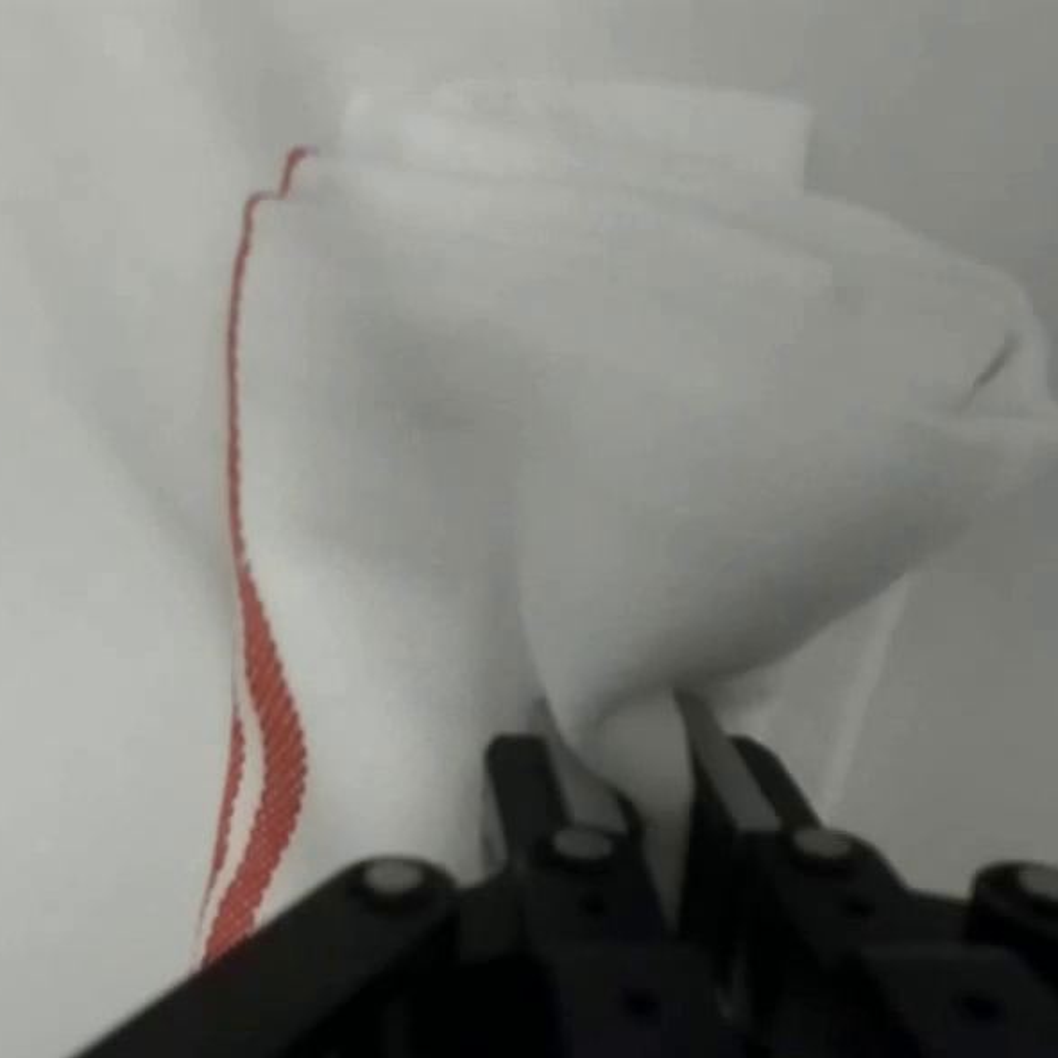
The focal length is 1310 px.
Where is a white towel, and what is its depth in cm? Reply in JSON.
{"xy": [639, 396], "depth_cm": 14.8}
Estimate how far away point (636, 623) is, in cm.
14.9
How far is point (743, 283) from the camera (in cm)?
15.1
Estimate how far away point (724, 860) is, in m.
0.14
